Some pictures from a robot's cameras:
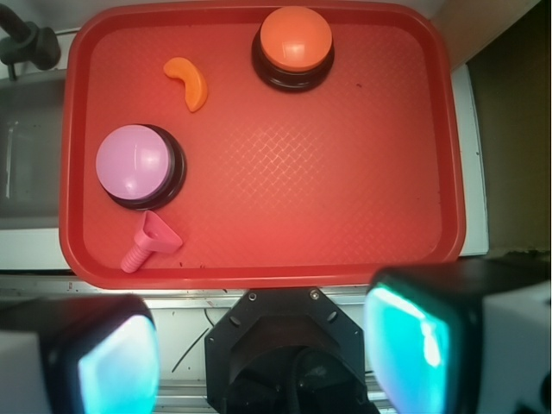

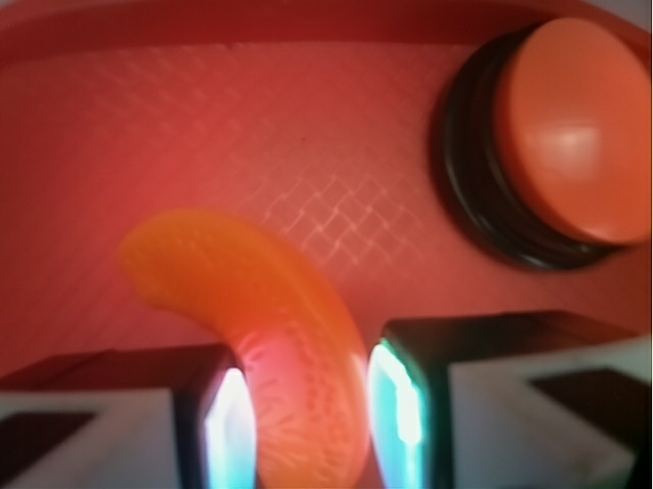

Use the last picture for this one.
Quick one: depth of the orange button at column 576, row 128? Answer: About 3.3 inches
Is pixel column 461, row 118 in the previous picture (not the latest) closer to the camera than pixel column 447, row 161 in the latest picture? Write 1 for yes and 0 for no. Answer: 0
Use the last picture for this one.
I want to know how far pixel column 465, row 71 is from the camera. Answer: About 4.1 inches
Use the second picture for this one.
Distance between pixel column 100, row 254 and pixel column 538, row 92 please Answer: About 5.6 inches
